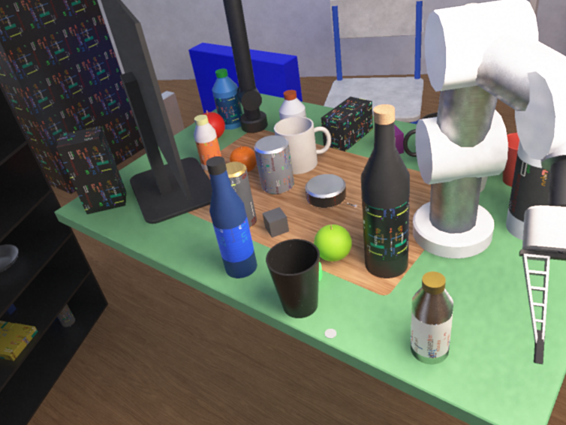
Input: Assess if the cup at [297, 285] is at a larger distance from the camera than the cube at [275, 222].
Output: No
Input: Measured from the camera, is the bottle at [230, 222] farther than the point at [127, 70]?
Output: No
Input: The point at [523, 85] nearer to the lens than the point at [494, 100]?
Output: Yes
